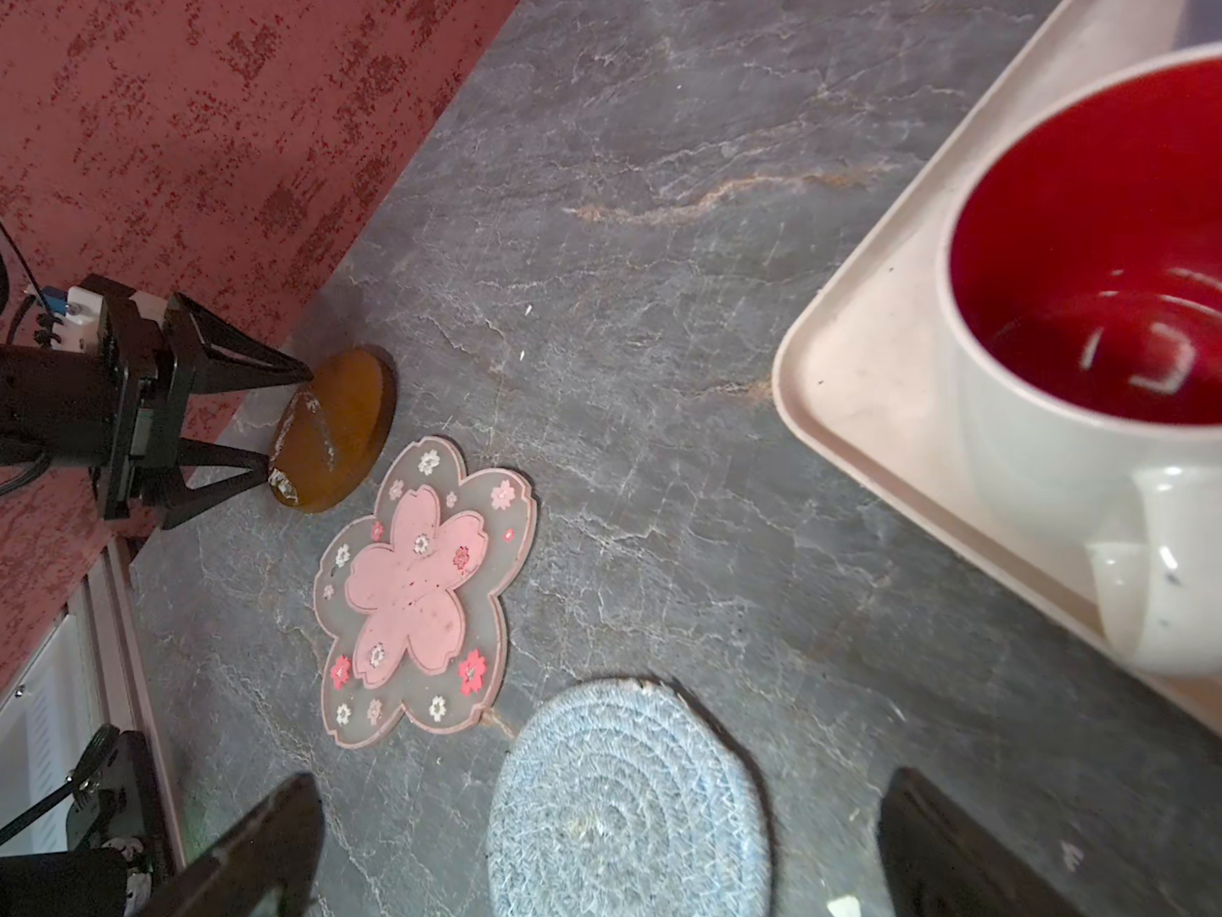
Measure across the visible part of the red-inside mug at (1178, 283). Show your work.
Real size ≈ 12.0 cm
Opposite edges: (1178, 53), (1178, 673)
Apparent size = 673 - 53 = 620 px
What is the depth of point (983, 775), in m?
0.16
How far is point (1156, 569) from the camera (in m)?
0.11
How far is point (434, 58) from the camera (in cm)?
51.3
